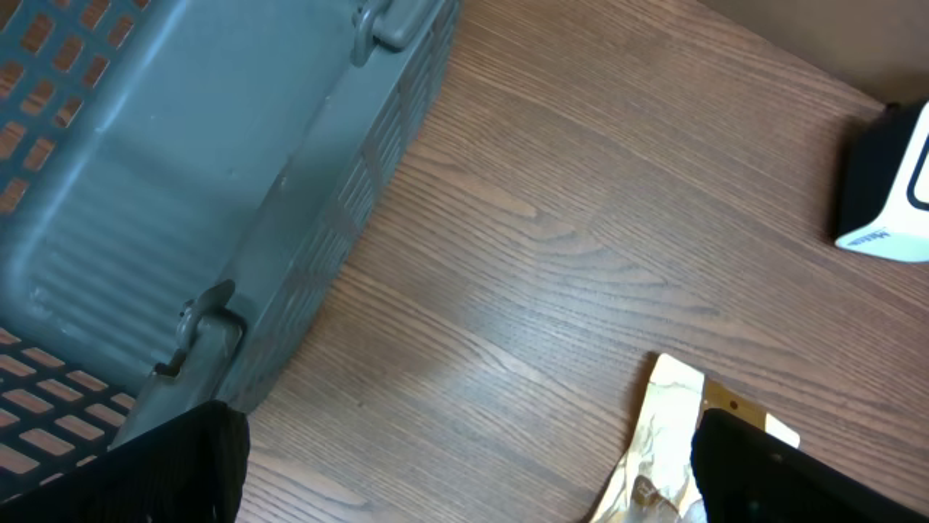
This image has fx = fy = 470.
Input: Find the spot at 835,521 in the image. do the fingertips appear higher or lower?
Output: Higher
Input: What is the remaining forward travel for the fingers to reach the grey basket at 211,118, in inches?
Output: Around 13.3 inches
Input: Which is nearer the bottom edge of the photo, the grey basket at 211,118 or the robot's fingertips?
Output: The robot's fingertips
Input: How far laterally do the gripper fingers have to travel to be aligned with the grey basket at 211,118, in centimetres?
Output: 21.6 centimetres to the left
